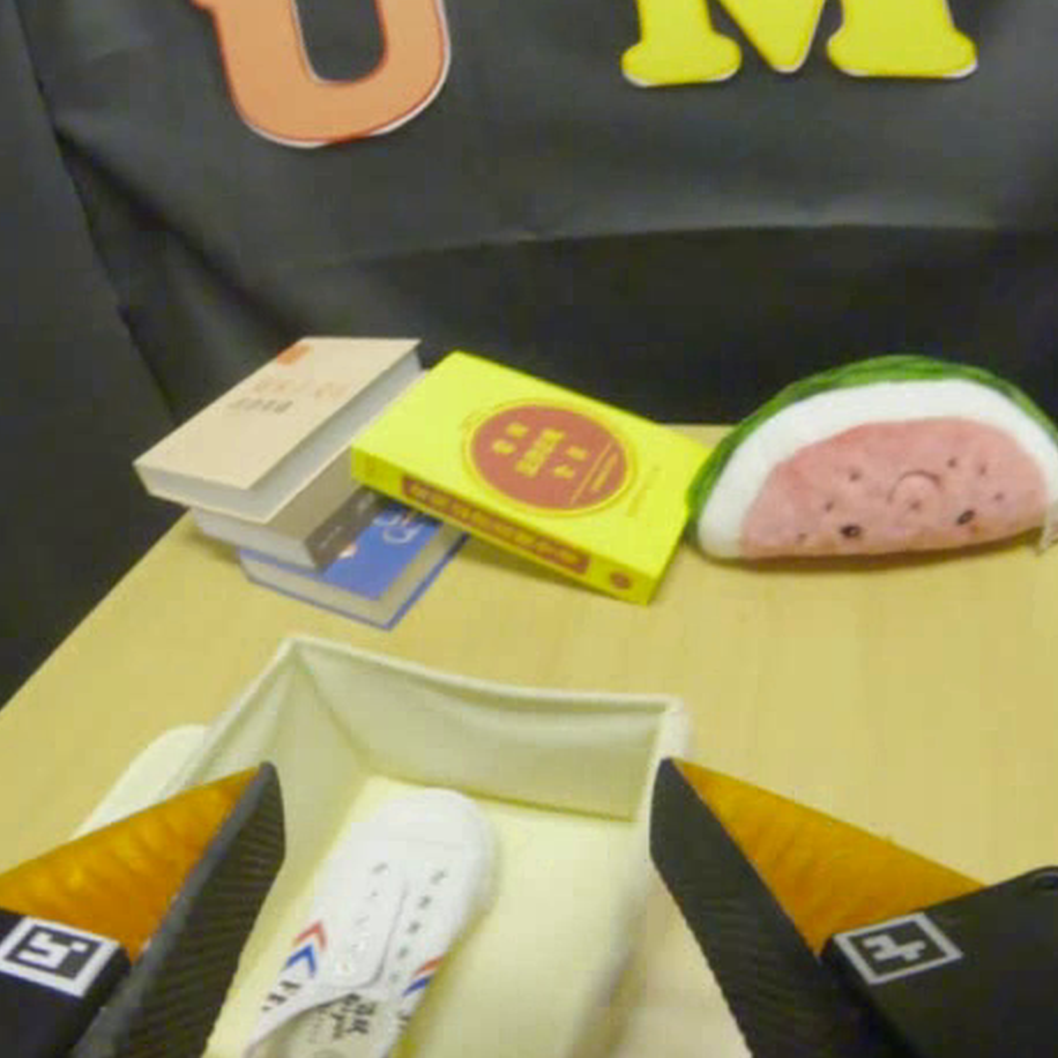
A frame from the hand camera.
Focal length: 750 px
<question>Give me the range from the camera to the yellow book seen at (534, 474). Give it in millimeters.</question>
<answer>About 560 mm.</answer>
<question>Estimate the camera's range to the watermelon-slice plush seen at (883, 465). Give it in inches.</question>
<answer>18.0 in from the camera.</answer>
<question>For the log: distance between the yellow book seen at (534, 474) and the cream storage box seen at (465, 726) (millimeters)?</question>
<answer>Close to 276 mm.</answer>
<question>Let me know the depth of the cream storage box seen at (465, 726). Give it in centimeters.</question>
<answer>Maybe 31.7 cm.</answer>
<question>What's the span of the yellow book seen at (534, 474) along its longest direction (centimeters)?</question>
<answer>It's 25.4 cm long.</answer>
